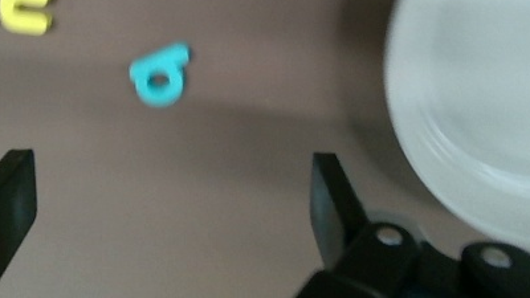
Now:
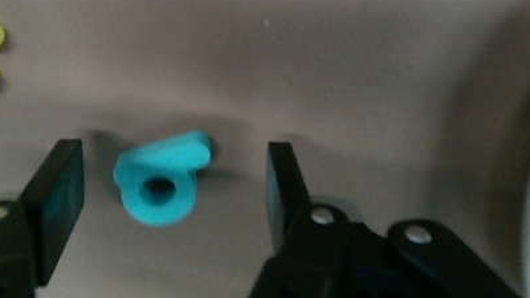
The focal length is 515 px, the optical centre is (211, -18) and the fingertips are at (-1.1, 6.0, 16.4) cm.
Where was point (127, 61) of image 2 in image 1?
[131, 2]
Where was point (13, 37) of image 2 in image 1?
out of view
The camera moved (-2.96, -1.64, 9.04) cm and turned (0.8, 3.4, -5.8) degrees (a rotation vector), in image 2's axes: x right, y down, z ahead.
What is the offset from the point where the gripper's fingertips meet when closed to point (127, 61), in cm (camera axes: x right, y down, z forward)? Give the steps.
Same point in image 1: (131, 2)
Lens distortion: small
Corrected for the turn = (131, 2) rotated by (-0.8, -3.4, 5.8) degrees = (97, 0)
Shift in y = 0 - 61 = -61 px
Pixels from centre = 0 - (-18) = 18 px
Depth = (focal length · move down - pixels from centre · move ahead) / shift = (515 · (-1.64) - 18 · 9.04) / (-61) = (-844.6 - 162.72) / (-61) = -1007.32 / (-61) = 16.5 cm
Right of the camera = (x - centre x) · depth / focal length = (127 - 211) · 16.5 / 515 = -2.7 cm
Down from the camera = (y - centre y) · depth / focal length = (61 - (-18)) · 16.5 / 515 = 2.5 cm
Offset = (right, down, depth) - fingertips = (-2.7, 2.5, 16.5) - (-1.1, 6.0, 16.4) = (-1.6, -3.5, 0.1) cm
Between the fingers? no
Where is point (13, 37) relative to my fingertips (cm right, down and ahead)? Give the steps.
Same point in image 1: out of view, so can't triangulate
Depth ≈ 16.1 cm
Right of the camera = (x - centre x) · depth / focal length = (13 - 211) · 16.1 / 515 = -6.2 cm
Down from the camera = (y - centre y) · depth / focal length = (37 - (-18)) · 16.1 / 515 = 1.7 cm
Offset = (right, down, depth) - fingertips = (-6.2, 1.7, 16.1) - (-1.1, 6.0, 16.4) = (-5.1, -4.3, -0.3) cm
Between the fingers? no
